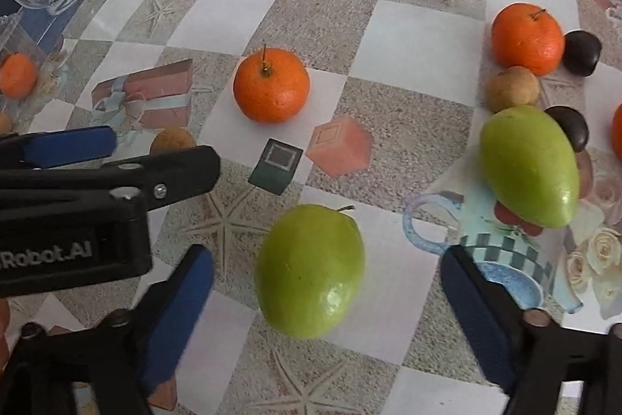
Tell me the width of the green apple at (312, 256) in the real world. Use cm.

3.6 centimeters

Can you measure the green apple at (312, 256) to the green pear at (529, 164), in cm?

8.4 centimeters

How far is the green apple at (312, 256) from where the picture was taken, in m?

0.106 meters

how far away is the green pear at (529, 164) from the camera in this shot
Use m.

0.107 meters

